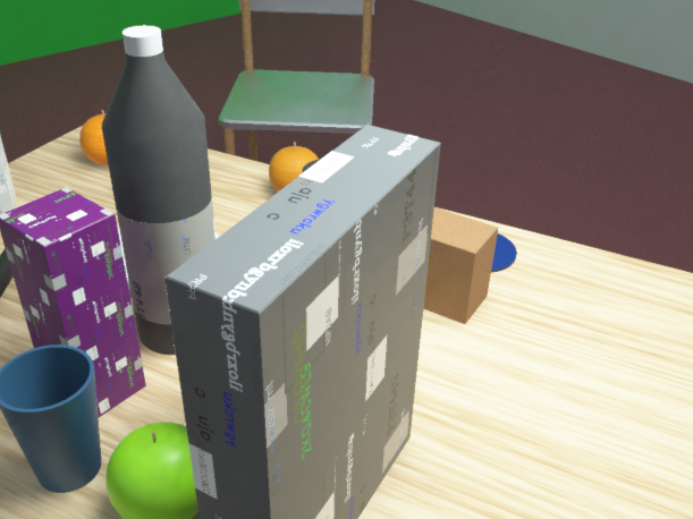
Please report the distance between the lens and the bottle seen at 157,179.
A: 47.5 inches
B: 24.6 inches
B: 24.6 inches
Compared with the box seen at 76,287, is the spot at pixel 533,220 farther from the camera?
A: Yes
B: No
A: Yes
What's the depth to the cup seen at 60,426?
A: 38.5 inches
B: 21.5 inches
B: 21.5 inches
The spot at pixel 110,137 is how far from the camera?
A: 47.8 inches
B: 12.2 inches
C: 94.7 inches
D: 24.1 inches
D: 24.1 inches
